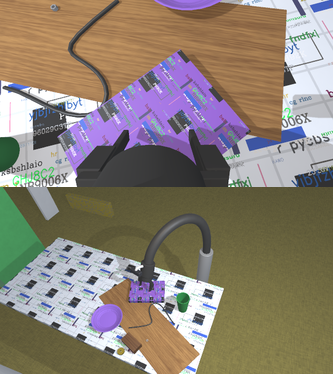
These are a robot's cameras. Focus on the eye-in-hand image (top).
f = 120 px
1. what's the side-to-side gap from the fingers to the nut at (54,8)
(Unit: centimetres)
19.4 cm left
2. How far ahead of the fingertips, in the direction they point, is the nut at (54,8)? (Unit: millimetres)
118 mm
